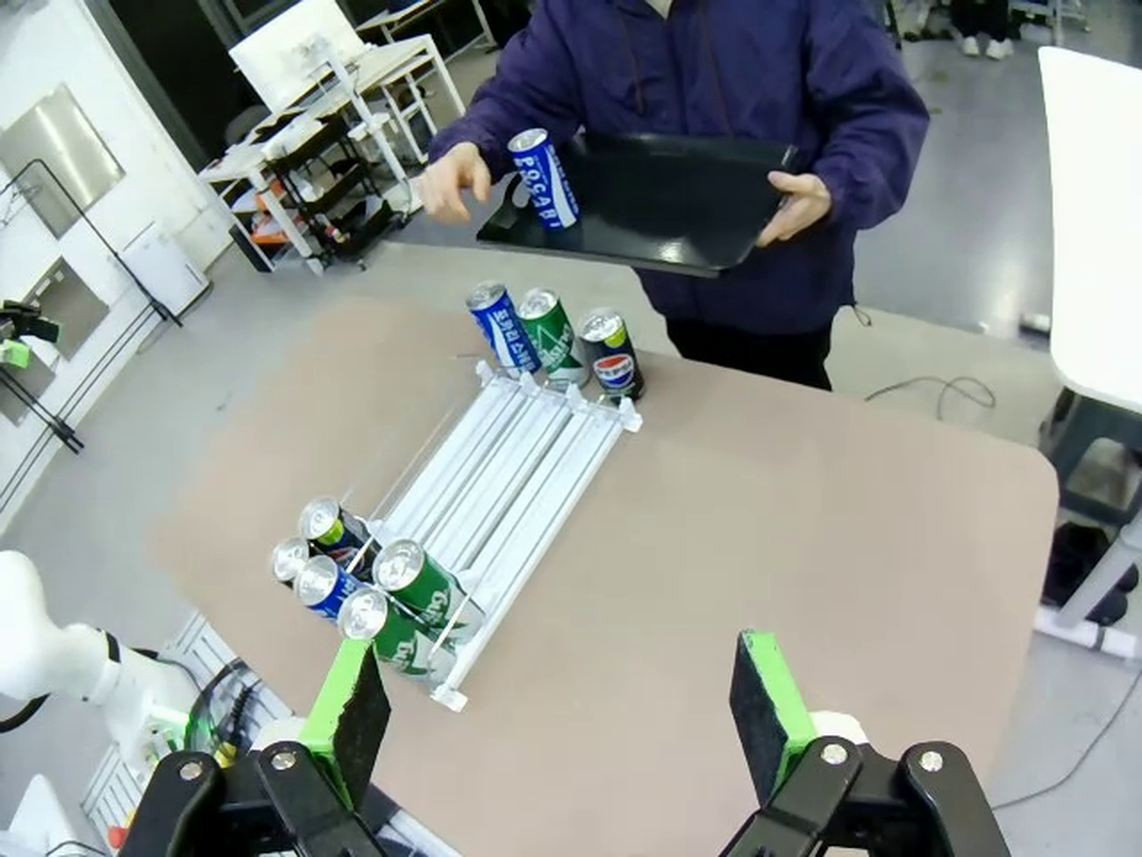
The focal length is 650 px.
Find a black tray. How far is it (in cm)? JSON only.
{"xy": [668, 204], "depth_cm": 66.6}
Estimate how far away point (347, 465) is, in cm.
86.8
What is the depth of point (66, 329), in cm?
298.3
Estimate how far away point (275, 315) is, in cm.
294.3
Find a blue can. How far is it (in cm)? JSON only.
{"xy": [489, 302], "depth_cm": 75.9}
